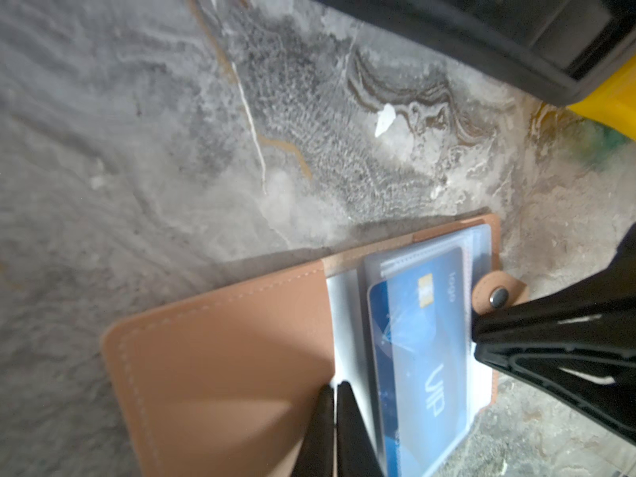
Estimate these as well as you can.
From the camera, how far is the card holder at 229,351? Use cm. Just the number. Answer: 7.4
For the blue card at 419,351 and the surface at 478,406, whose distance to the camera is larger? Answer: surface at 478,406
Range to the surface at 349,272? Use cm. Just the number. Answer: 9.9
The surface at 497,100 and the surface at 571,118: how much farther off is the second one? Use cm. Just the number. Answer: 3.6
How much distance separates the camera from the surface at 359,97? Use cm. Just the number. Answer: 9.5
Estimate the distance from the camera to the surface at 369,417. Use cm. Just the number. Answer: 10.7
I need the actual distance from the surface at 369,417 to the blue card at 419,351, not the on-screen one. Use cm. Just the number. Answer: 3.3
